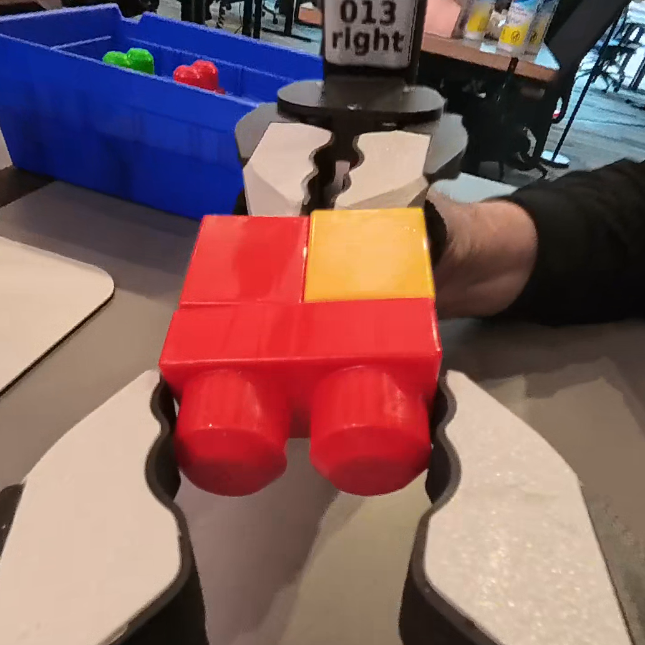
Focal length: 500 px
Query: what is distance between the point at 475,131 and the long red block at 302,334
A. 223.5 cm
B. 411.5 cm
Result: A
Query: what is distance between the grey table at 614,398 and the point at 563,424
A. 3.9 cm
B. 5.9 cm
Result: B
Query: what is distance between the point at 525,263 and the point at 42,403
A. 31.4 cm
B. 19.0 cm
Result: A
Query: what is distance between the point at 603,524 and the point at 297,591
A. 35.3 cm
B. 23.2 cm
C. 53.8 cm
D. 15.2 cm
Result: D
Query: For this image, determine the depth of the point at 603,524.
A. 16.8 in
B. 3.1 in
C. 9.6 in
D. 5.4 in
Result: B
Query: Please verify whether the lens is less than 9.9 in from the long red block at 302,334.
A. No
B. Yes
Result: B
